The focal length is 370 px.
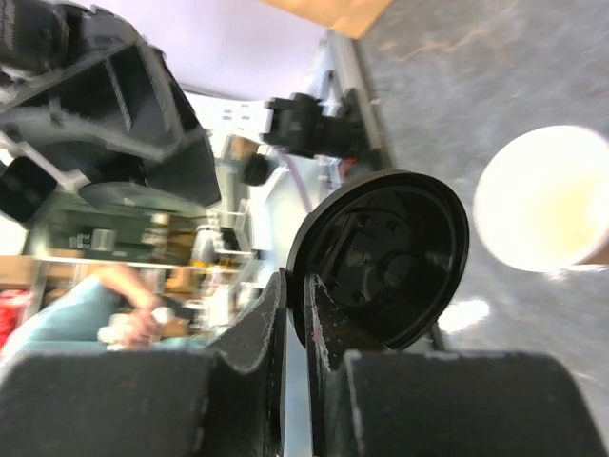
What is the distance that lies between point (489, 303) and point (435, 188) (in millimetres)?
248

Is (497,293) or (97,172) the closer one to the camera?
(97,172)

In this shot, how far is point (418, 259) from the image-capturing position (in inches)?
6.89

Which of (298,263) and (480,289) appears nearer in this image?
(298,263)

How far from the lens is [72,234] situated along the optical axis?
4469mm

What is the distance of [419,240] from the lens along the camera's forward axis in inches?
6.76

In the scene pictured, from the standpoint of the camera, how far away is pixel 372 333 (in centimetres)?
16.9

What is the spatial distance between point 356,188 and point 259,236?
90.1 centimetres

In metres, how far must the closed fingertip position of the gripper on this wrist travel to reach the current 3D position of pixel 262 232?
0.869

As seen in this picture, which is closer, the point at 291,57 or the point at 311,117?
the point at 311,117

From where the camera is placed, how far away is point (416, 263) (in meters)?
0.175

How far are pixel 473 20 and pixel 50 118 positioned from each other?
424mm

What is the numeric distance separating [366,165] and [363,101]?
4.63 inches

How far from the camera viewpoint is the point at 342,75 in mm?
690

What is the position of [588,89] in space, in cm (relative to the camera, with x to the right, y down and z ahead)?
(22.7, -11.1, 29.3)

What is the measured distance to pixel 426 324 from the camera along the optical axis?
0.171 meters

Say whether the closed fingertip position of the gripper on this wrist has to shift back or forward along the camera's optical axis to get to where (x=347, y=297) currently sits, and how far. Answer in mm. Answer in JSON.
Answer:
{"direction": "forward", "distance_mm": 21}

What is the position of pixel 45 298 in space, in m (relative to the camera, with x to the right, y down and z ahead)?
(-2.453, 0.657, 3.507)

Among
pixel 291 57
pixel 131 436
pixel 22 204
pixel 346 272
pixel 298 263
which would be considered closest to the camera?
pixel 131 436

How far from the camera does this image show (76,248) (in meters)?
4.410

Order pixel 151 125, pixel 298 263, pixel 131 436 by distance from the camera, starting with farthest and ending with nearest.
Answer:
pixel 151 125 → pixel 298 263 → pixel 131 436

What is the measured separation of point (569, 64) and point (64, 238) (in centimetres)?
512.5

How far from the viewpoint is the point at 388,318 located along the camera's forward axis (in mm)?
174

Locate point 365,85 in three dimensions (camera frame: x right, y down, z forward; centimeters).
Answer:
(10.3, -23.6, 60.9)

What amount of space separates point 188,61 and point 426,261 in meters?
0.782

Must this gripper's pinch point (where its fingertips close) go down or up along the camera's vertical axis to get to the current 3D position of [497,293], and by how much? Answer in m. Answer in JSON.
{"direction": "down", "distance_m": 0.039}

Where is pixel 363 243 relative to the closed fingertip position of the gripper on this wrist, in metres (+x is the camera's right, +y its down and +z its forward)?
(0.028, -0.015, 0.015)
